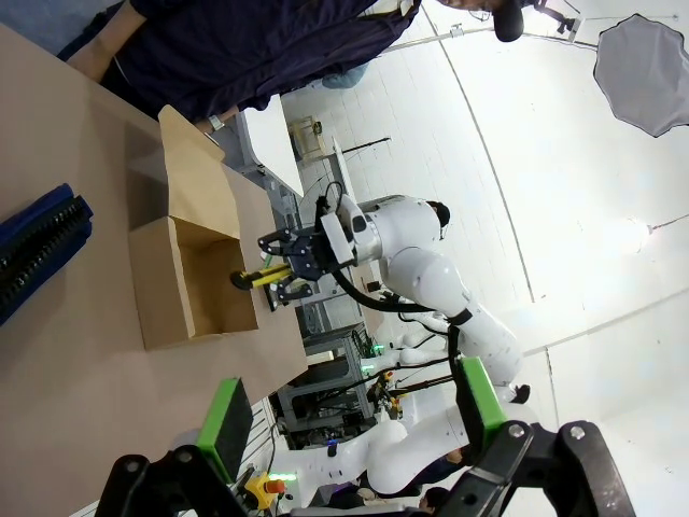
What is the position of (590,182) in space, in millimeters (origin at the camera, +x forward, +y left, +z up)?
(3721, -2748, 921)

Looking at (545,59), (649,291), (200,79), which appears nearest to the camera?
(200,79)

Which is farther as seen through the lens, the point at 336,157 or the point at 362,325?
the point at 336,157

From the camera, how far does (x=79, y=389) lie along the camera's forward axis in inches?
14.44

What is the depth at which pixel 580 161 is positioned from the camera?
3.762m

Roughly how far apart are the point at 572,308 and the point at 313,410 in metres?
2.926

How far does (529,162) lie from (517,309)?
5.393 ft

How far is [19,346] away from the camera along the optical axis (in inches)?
11.80

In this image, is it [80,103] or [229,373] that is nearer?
[80,103]

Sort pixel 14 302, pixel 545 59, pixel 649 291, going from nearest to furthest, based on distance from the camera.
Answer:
1. pixel 14 302
2. pixel 649 291
3. pixel 545 59

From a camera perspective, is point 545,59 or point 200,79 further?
point 545,59

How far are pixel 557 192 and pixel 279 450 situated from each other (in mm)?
3998

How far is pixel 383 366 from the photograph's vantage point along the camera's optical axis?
2602 millimetres

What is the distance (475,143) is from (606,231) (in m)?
1.797

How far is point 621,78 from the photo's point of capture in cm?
139.5

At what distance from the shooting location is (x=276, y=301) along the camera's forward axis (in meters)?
1.060

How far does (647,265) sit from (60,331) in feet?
15.893

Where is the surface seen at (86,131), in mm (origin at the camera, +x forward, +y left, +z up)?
(469, 386, 198)

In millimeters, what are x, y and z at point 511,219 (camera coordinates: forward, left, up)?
(3966, -1807, 494)

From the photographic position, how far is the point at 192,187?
1.993 feet

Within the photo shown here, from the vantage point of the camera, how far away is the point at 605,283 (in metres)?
3.624

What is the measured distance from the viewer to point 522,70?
156.91 inches

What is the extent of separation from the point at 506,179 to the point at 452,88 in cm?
127.1
